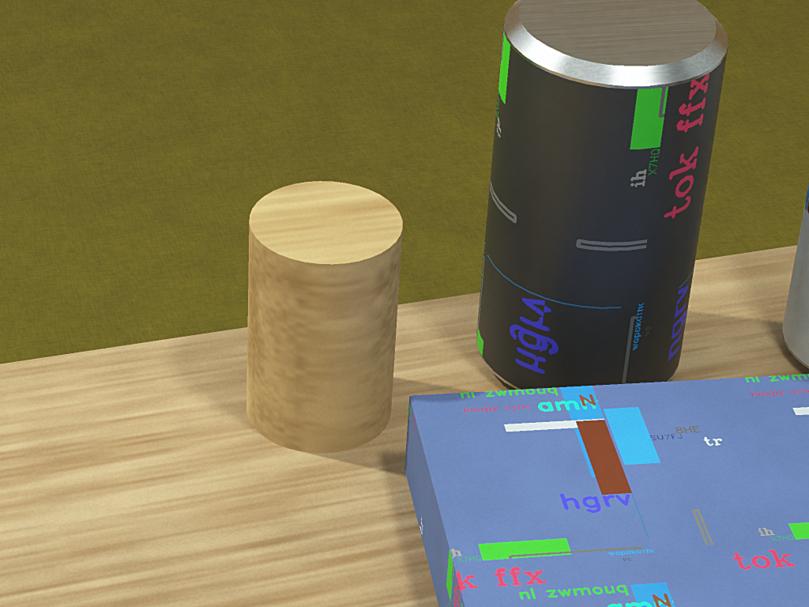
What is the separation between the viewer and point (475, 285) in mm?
2117

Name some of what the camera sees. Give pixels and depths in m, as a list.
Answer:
- cylinder [322, 315]: 0.635 m

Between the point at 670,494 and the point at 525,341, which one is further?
the point at 525,341

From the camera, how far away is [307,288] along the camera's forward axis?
630mm

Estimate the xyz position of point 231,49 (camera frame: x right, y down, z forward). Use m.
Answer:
(-0.196, -0.287, 2.482)

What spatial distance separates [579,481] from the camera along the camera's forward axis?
61.3cm

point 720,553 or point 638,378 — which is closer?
point 720,553

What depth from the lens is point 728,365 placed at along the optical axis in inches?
28.04

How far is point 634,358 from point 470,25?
191.5 centimetres

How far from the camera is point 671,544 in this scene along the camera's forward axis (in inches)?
23.36

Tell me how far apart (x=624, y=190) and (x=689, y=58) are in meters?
0.043

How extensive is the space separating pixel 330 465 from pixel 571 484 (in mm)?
84

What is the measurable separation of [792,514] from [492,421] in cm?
8.9

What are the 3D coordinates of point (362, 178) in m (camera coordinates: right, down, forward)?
(-0.044, -0.130, 2.269)

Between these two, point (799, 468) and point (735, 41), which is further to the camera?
point (735, 41)

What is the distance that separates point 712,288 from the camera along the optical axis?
74.9 cm

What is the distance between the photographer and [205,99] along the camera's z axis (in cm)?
238.6

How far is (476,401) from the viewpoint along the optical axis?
2.103ft
